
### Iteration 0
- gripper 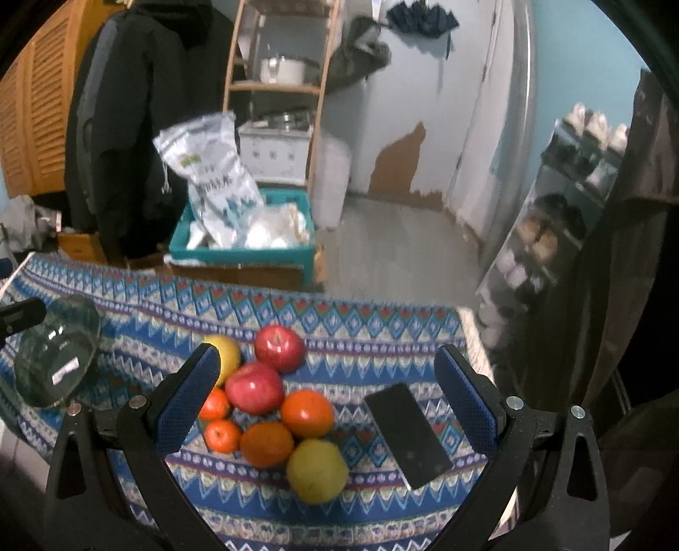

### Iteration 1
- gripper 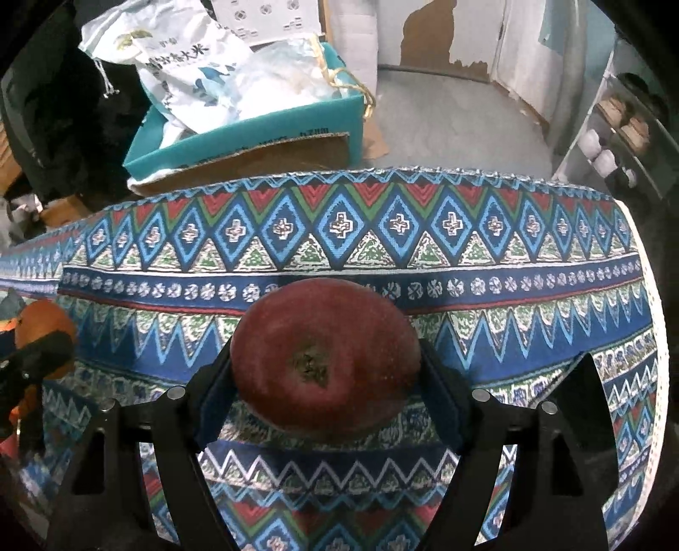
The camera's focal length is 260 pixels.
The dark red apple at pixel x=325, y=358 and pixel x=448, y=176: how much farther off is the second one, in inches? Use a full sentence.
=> Along the viewing axis, pixel x=448, y=176 lies beyond the dark red apple at pixel x=325, y=358 by 3.6 inches.
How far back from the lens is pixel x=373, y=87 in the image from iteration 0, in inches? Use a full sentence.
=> As far as I can tell, pixel x=373, y=87 in the image from iteration 0 is 47.5 inches from the camera.
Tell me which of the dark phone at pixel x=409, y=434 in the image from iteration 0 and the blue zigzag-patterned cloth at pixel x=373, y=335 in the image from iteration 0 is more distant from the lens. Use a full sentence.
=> Of the dark phone at pixel x=409, y=434 in the image from iteration 0 and the blue zigzag-patterned cloth at pixel x=373, y=335 in the image from iteration 0, the more remote from the camera is the blue zigzag-patterned cloth.
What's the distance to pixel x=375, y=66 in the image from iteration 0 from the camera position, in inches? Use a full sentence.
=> The distance between the lens and pixel x=375, y=66 in the image from iteration 0 is 23.4 inches.
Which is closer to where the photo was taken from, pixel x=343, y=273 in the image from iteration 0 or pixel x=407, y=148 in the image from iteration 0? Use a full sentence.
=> Measured from the camera, the closer of pixel x=343, y=273 in the image from iteration 0 and pixel x=407, y=148 in the image from iteration 0 is pixel x=343, y=273 in the image from iteration 0.
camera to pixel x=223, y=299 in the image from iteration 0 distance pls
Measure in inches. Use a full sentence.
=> The estimated depth of pixel x=223, y=299 in the image from iteration 0 from the camera is 16.3 inches.
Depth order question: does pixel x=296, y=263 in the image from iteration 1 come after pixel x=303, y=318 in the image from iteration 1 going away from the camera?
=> yes
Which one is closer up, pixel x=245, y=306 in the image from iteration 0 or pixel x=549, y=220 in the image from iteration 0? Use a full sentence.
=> Of pixel x=245, y=306 in the image from iteration 0 and pixel x=549, y=220 in the image from iteration 0, the camera is closer to pixel x=245, y=306 in the image from iteration 0.
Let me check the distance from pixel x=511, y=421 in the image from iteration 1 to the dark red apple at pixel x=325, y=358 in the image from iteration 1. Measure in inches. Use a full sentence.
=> The straight-line distance between pixel x=511, y=421 in the image from iteration 1 and the dark red apple at pixel x=325, y=358 in the image from iteration 1 is 2.5 inches.
